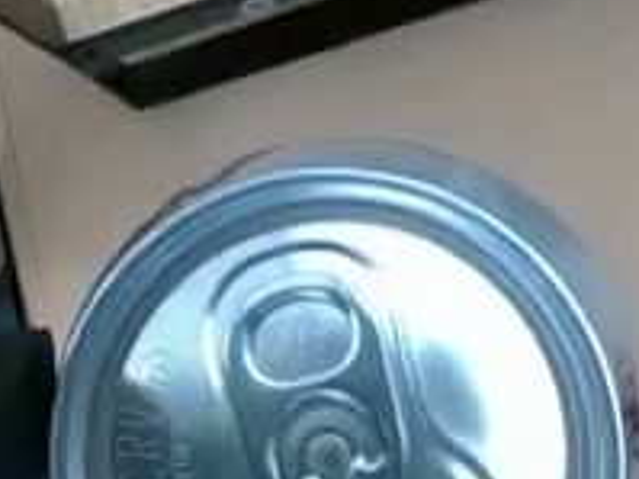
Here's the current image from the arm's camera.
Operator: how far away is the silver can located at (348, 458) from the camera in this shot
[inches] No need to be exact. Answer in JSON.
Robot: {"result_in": 4}
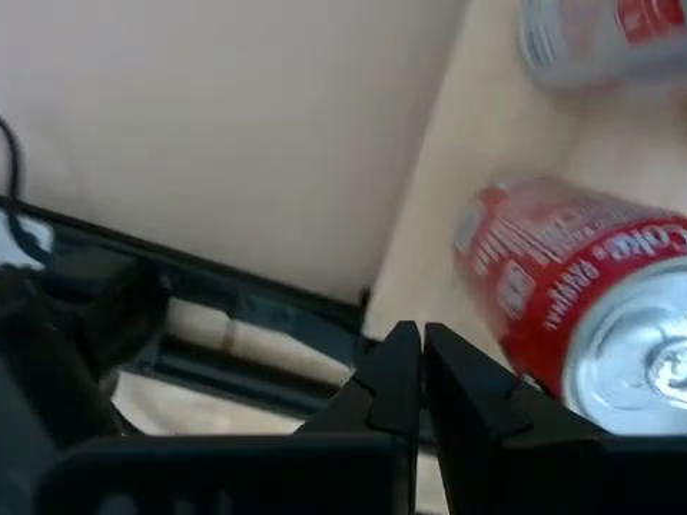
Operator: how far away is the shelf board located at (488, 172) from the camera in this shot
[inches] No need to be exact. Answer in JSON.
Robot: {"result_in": 9}
